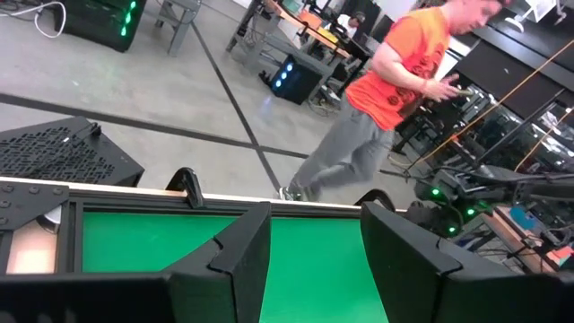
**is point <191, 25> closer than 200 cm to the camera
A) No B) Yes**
A) No

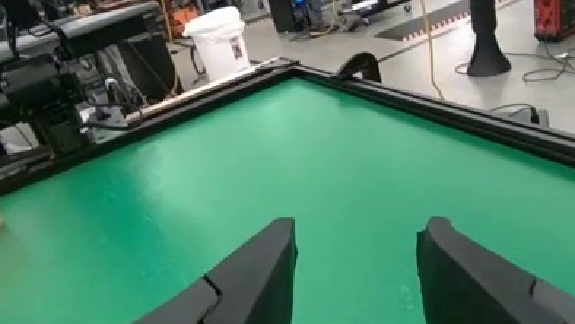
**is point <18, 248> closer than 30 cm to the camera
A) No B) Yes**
A) No

